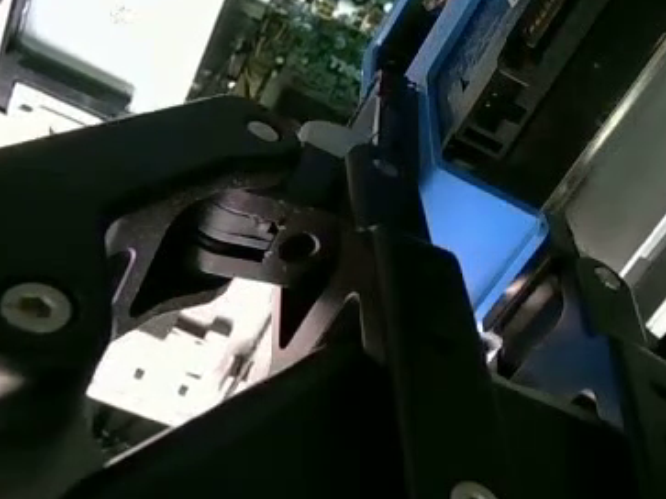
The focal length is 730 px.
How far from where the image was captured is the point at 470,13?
0.469 feet

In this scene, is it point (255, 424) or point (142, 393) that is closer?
point (255, 424)

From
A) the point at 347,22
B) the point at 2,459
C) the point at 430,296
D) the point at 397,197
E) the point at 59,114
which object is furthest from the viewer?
the point at 347,22

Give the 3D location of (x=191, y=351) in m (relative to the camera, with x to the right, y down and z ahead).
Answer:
(-0.112, 0.082, 0.609)

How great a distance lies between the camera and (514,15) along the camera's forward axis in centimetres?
12.1

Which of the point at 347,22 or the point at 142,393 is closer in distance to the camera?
the point at 347,22

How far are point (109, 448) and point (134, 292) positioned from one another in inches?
1.08

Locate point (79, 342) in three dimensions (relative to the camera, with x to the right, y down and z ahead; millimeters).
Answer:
(-23, 8, 69)

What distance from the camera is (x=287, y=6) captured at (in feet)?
1.481

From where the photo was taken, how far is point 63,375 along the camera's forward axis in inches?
2.66

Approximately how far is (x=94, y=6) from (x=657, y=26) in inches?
10.73

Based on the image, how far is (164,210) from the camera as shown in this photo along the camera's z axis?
3.62 inches

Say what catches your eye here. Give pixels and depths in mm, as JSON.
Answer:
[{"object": "blue carrier", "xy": [477, 226], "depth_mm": 129}]

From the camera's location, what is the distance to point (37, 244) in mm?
76

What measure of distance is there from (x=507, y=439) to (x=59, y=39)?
312 millimetres

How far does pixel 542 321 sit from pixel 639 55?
0.159 ft

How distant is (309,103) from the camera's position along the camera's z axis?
485 millimetres

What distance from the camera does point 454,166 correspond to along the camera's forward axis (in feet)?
0.425
